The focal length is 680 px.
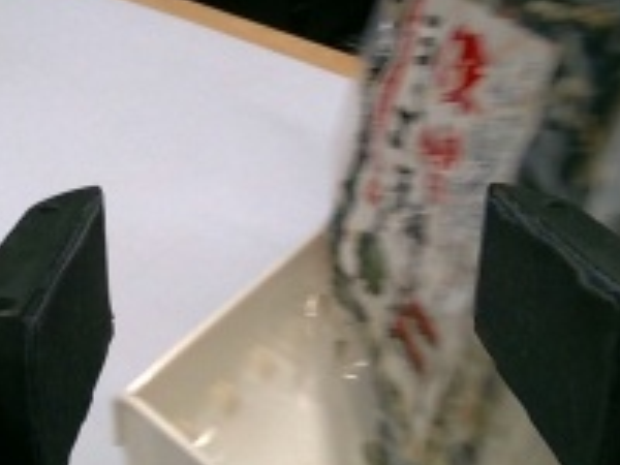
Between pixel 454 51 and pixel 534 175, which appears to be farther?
pixel 454 51

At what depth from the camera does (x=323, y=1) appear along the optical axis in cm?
181.8

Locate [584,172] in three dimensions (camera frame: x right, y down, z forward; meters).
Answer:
(0.062, -0.014, 0.161)

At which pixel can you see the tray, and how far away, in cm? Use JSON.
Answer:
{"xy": [230, 410], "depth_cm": 28.9}

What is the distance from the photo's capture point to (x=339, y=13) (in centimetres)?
197.9

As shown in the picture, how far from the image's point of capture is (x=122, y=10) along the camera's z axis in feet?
1.994

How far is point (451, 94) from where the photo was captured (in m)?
0.205

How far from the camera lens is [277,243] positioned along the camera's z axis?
383mm

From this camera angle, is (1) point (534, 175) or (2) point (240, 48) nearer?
(1) point (534, 175)

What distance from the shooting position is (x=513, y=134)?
7.16 inches

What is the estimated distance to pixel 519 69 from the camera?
0.179m

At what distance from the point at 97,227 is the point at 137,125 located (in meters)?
0.389

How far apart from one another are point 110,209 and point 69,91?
14.9 centimetres

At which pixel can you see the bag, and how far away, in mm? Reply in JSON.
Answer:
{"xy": [491, 106], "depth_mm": 190}

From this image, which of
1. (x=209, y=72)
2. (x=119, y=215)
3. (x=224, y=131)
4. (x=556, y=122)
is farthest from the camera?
(x=209, y=72)

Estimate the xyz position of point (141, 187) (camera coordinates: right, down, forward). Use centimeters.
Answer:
(-10.5, -2.8, 40.8)

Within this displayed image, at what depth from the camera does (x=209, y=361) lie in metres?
0.271

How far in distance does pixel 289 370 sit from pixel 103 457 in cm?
8.9

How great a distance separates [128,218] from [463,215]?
238 mm
